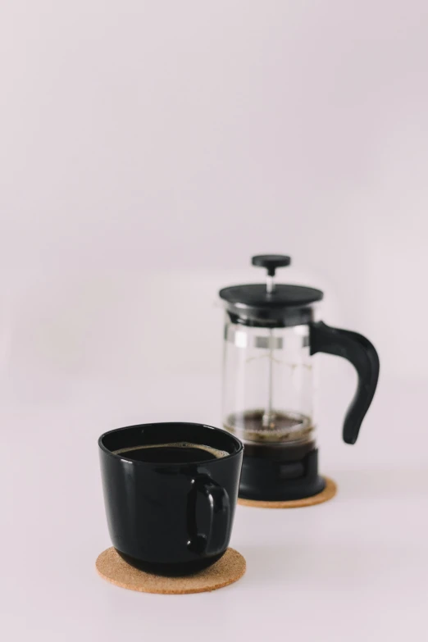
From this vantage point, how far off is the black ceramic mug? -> 980mm
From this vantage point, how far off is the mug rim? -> 1055mm
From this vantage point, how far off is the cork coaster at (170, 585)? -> 1011mm
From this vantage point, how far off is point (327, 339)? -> 1187mm
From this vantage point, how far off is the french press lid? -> 1166mm
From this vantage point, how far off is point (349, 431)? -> 1192mm
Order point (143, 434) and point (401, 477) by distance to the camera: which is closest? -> point (143, 434)
